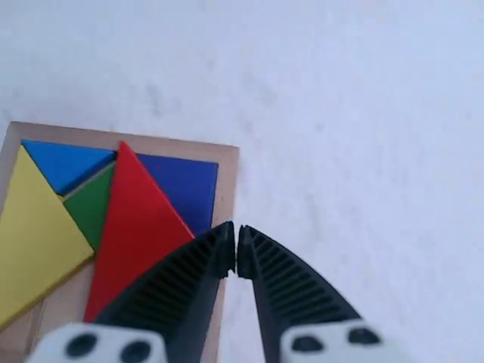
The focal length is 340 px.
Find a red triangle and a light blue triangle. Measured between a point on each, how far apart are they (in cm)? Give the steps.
Red triangle: at (144, 227), depth ≈ 16.2 cm
Light blue triangle: at (66, 165), depth ≈ 17.0 cm
Difference across the image ≈ 5.0 cm
Depth difference = 17.0 − 16.2 = 0.8 cm
Total distance = √(difference across the image² + depth difference²) = √(5.0² + 0.8²) = 5.1 cm
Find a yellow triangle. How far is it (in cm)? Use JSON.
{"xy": [44, 247], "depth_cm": 16.1}
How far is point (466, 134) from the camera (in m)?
0.189
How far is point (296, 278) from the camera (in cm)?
9.7
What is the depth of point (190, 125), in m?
0.188
